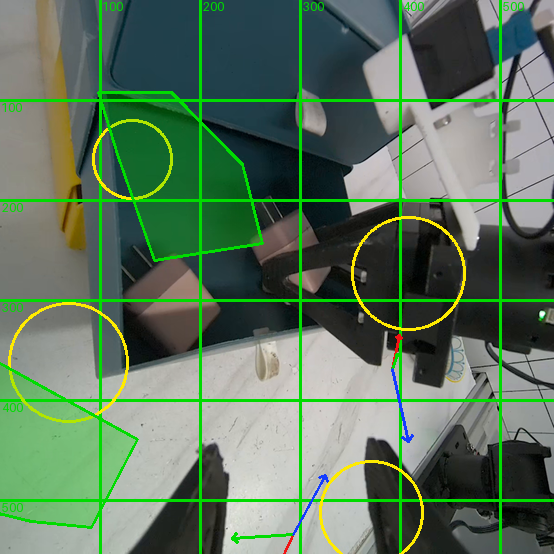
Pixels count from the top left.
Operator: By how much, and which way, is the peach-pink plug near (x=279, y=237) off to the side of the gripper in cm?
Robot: left: 0.5
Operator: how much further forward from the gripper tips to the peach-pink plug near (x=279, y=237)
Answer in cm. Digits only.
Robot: 12.3
